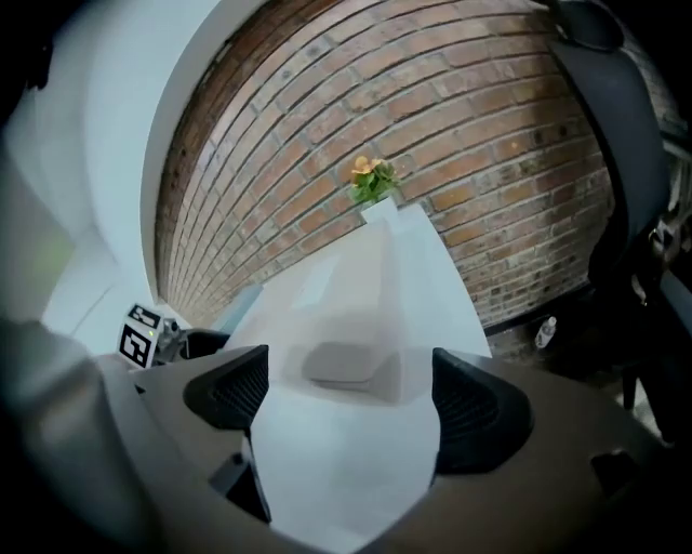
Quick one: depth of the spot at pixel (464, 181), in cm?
31.1 centimetres.
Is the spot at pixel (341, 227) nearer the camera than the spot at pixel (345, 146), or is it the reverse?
The spot at pixel (345, 146).
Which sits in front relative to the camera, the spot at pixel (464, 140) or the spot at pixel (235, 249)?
The spot at pixel (464, 140).
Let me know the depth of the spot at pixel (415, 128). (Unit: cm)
27.0 centimetres.
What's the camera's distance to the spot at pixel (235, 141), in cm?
34.3 centimetres.
